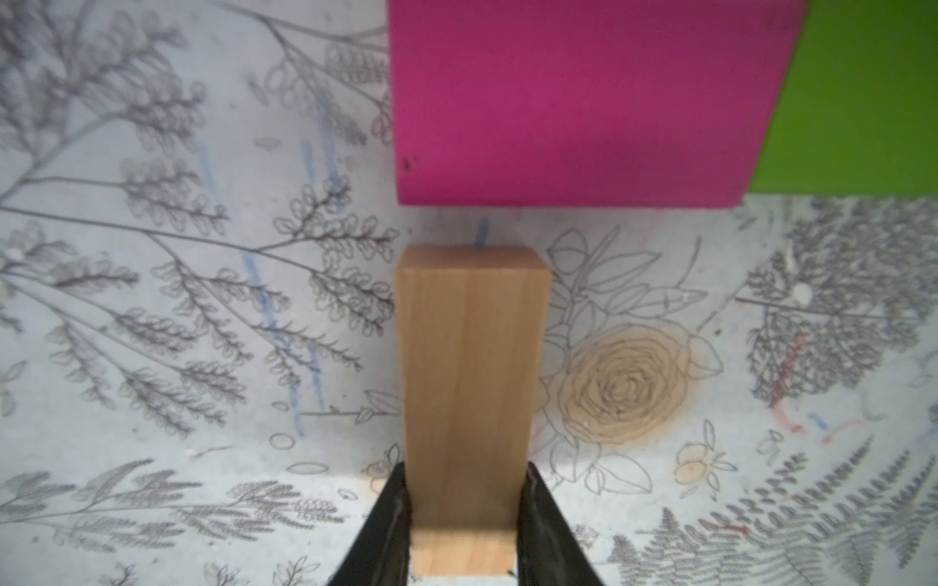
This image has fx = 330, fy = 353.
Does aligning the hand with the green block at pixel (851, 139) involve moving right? Yes
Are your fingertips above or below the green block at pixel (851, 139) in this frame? Below
